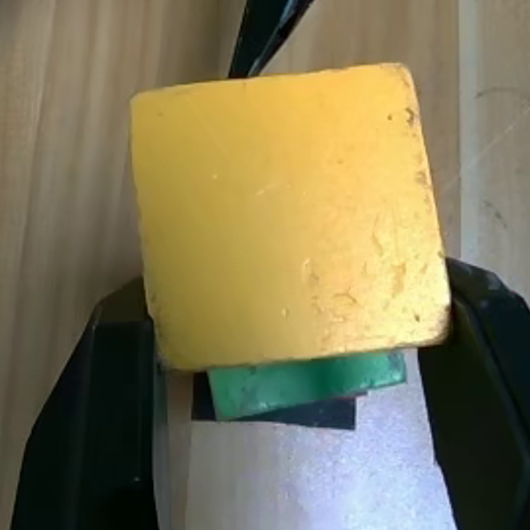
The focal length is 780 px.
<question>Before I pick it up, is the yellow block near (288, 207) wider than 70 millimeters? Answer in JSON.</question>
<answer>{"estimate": false}</answer>
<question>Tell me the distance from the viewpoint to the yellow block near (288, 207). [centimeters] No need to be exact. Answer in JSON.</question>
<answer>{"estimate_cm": 11}</answer>
